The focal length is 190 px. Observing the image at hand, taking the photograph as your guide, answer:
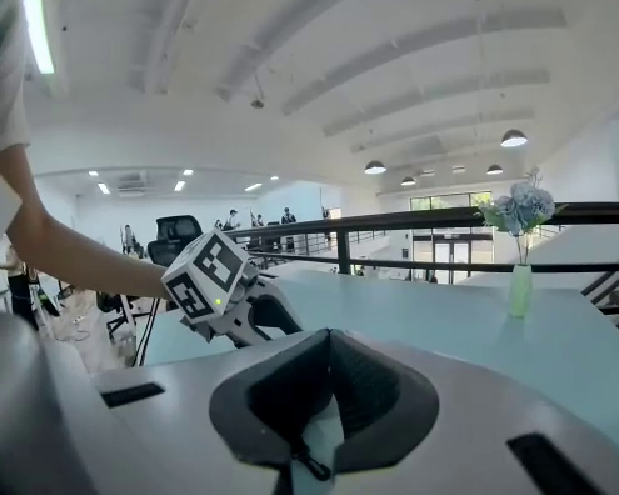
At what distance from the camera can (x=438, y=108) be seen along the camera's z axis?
2.94 meters

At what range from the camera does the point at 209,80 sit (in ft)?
7.56

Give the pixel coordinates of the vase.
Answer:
(520, 290)

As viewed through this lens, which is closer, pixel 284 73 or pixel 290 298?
pixel 290 298

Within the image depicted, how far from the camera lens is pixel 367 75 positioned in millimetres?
2498

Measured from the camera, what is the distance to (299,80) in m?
2.67

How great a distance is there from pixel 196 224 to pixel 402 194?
20.584ft

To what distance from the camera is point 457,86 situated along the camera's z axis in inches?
88.13

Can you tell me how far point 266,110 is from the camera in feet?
11.32

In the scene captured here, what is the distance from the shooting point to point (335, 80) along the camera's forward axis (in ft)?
8.68

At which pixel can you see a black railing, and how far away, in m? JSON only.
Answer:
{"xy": [433, 220], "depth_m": 0.613}

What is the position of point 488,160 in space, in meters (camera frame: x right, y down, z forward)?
(5.285, -2.593, 3.864)

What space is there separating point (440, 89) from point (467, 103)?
755 mm

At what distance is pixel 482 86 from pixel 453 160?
2879 millimetres

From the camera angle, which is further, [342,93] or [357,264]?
[342,93]

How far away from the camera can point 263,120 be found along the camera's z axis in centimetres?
348.2

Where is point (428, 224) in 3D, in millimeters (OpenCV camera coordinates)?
(454, -87, 638)

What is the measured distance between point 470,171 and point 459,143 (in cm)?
103.8

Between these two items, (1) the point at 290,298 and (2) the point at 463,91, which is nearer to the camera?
(1) the point at 290,298
